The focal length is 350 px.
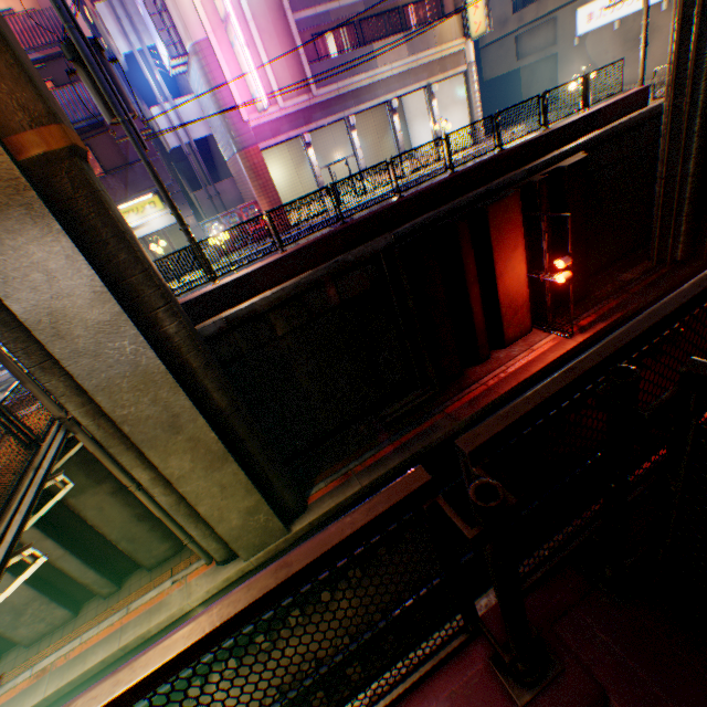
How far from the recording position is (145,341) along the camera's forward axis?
293 inches

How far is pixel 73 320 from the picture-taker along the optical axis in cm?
680

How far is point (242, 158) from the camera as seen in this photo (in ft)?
61.7

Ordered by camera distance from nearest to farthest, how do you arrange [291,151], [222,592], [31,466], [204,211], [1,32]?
[1,32], [31,466], [222,592], [204,211], [291,151]

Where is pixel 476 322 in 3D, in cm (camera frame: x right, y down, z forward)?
(481, -123, 1380)

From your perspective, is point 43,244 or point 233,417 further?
point 233,417

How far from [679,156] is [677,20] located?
4363 millimetres

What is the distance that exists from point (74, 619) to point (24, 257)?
1150 cm

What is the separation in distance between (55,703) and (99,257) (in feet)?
39.9

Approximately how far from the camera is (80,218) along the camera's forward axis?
6.59 metres

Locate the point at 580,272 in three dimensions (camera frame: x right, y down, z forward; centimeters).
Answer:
(985, -352, 1534)

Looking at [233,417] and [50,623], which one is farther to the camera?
[50,623]

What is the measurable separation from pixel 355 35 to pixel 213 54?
8.46m

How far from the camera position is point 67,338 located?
6859mm

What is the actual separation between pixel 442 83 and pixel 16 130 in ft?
84.7

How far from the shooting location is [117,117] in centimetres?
866

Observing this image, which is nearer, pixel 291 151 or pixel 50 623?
pixel 50 623

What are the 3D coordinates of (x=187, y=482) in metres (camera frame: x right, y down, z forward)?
(-4.23, 3.28, 9.00)

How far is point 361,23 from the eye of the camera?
19.9m

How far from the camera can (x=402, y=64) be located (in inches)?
787

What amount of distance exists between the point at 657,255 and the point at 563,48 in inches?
787

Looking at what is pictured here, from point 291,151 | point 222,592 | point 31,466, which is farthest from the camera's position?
point 291,151

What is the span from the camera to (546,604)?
69.8 inches
